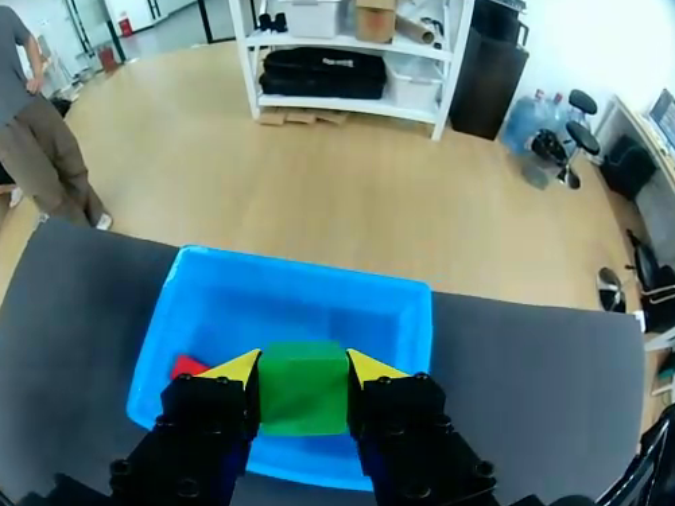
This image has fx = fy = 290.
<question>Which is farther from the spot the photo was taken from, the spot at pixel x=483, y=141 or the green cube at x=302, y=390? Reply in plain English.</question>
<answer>Of the spot at pixel x=483, y=141 and the green cube at x=302, y=390, the one farther from the camera is the spot at pixel x=483, y=141.</answer>
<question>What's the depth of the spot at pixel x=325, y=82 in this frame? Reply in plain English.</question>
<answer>From the viewpoint of this photo, the spot at pixel x=325, y=82 is 1.37m away.</answer>
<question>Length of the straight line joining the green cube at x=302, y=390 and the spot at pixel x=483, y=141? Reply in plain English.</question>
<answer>As the crow flies, the green cube at x=302, y=390 to the spot at pixel x=483, y=141 is 1.94m.</answer>
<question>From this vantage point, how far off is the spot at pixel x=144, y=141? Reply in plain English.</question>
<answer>The spot at pixel x=144, y=141 lies at roughly 1.54m from the camera.</answer>
